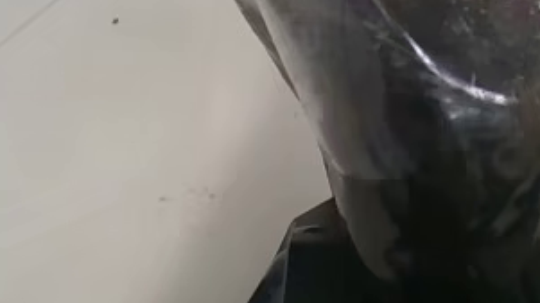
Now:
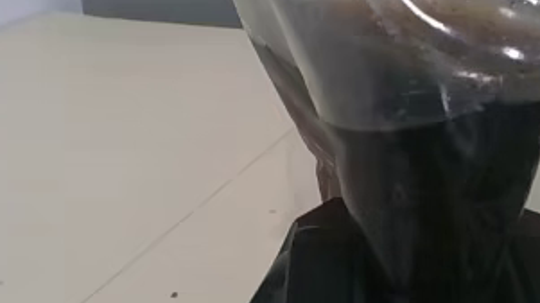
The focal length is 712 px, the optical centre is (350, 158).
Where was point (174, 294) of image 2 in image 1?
[120, 23]
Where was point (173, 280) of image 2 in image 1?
[116, 9]
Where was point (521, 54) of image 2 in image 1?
moved
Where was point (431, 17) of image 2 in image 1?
moved
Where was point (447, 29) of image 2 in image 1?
moved
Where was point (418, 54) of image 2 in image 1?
moved
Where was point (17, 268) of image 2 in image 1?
out of view
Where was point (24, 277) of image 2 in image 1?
out of view
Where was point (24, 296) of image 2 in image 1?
out of view
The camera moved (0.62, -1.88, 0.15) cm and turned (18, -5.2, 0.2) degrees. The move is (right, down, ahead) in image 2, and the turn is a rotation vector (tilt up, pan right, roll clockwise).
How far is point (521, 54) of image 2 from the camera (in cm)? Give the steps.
In image 1: it moved, so can't triangulate
Estimated depth: about 6.4 cm
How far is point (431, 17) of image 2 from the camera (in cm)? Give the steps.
In image 1: it moved, so can't triangulate
Estimated depth: about 6.4 cm
